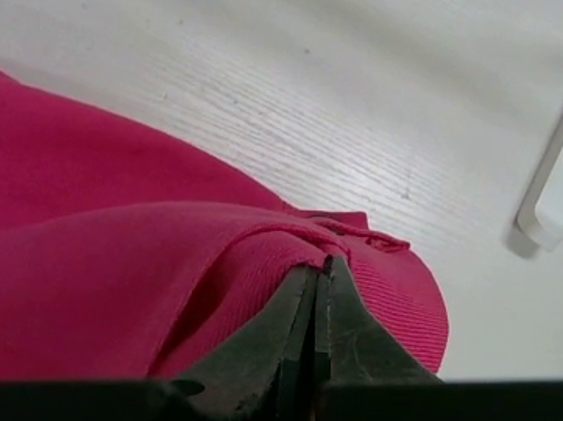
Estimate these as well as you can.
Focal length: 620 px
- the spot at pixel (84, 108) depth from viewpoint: 36.4 cm.
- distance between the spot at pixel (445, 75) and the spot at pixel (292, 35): 12.0 cm.
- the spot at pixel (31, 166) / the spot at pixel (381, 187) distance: 22.1 cm.
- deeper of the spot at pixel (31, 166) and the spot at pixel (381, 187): The spot at pixel (381, 187).
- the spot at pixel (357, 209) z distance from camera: 42.4 cm.
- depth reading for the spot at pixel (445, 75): 45.1 cm.
